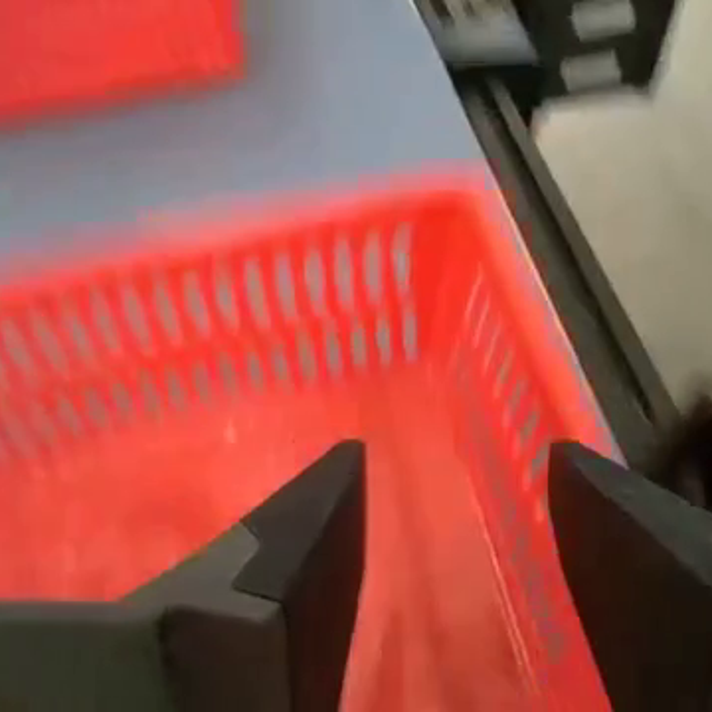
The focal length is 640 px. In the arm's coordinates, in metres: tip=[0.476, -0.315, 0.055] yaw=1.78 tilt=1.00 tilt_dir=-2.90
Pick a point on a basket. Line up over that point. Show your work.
Basket: pixel (133, 414)
Where the gripper would land: (446, 592)
Offset right in the image ~ -0.091 m
Offset up in the image ~ 0.052 m
Image right, in the arm's axes = (cos(yaw), sin(yaw)) = (cos(1.78), sin(1.78)) = (-0.208, 0.978)
Image up, in the arm's axes = (-sin(yaw), cos(yaw)) = (-0.978, -0.208)
Move = offset right * image right + offset up * image up = -0.091 * (-0.208, 0.978) + 0.052 * (-0.978, -0.208) = (-0.032, -0.100) m
New position = tip + move = (0.476, -0.315) + (-0.032, -0.100) = (0.444, -0.415) m
Length of the move = sqrt((-0.032)**2 + (-0.100)**2) = 0.105 m
Lined up to begin with (within 0.02 m)? 0.105 >= 0.02, so no
